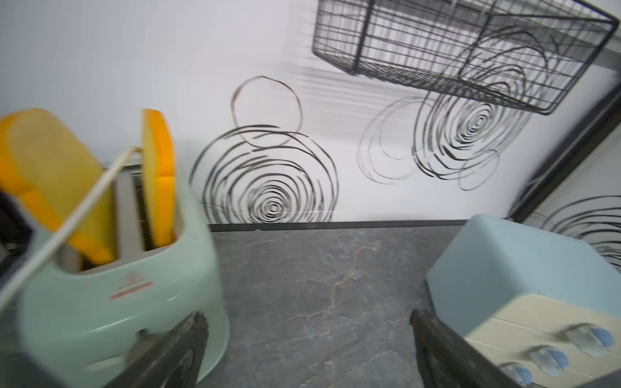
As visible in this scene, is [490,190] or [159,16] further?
[490,190]

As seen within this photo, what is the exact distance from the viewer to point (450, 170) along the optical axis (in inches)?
22.36

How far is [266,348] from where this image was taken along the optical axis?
29.3 centimetres

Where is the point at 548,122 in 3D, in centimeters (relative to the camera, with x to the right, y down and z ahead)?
(61.4, -17.6, 55.5)

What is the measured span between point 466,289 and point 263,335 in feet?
0.971

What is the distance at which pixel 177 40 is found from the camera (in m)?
0.299

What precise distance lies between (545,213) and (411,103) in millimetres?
573

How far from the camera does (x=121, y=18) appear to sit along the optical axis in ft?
0.902

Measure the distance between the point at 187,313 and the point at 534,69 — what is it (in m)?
0.704

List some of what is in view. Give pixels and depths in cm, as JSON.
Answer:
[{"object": "drawer", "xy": [504, 262], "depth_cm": 26.4}]

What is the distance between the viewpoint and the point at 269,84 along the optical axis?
1.165 feet

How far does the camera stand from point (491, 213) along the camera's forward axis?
0.685m

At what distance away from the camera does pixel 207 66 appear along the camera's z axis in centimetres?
32.3

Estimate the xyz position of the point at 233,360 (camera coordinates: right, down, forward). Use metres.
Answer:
(-0.095, 0.196, 0.276)

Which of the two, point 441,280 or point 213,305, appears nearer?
point 213,305

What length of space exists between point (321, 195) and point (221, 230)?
0.746 ft

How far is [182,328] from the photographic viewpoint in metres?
0.080

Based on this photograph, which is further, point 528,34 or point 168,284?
point 528,34
